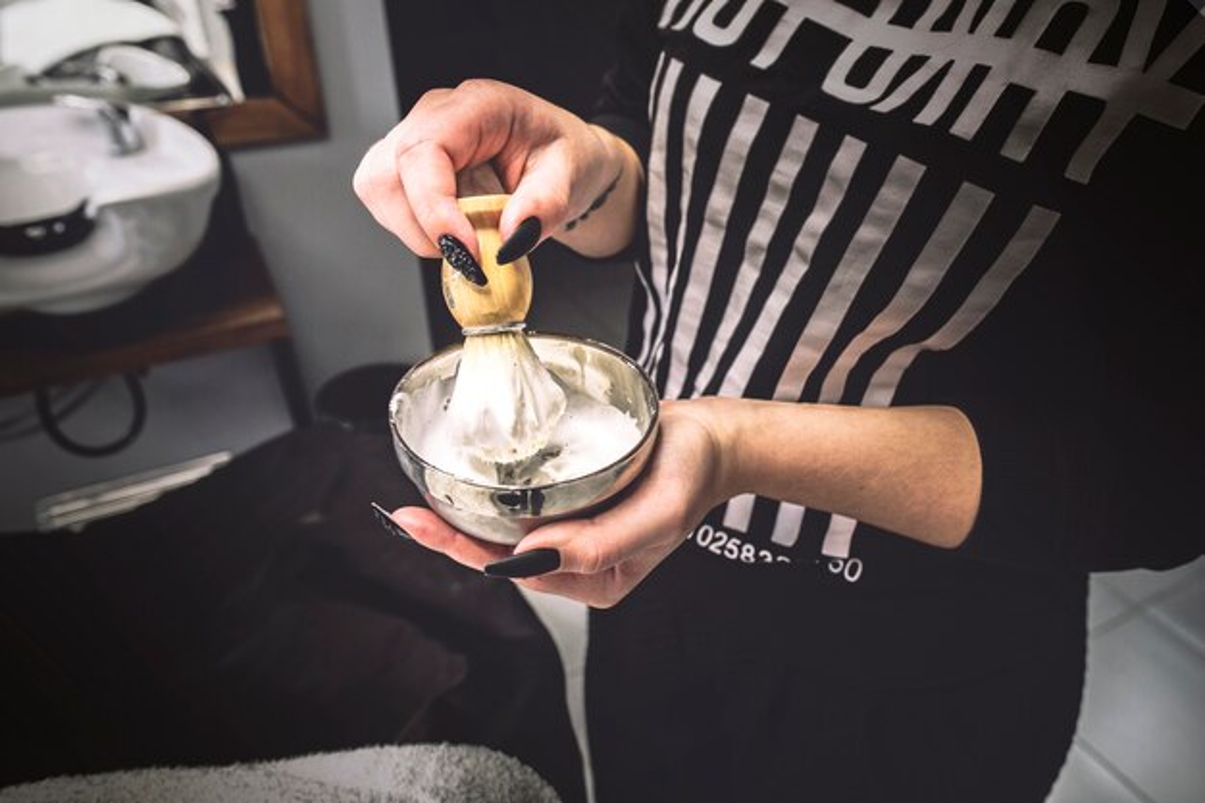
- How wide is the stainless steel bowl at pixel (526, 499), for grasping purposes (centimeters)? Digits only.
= 9.5
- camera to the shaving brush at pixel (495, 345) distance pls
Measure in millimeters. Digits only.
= 376
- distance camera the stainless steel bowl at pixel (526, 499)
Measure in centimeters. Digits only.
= 36.0
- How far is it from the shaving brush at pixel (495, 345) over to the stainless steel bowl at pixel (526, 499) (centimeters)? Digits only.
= 5.7
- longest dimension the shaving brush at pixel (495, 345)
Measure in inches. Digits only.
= 4.4
